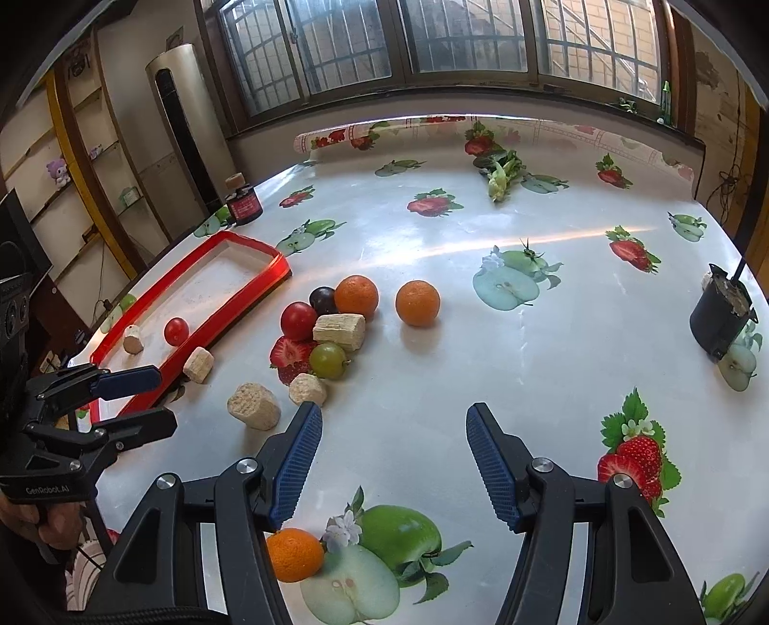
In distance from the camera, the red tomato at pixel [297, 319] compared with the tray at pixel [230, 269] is closer.
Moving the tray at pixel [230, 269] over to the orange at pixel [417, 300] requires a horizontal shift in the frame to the right.
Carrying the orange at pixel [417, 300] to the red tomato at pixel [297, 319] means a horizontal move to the left in the frame.
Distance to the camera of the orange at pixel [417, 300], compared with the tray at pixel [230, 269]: closer.
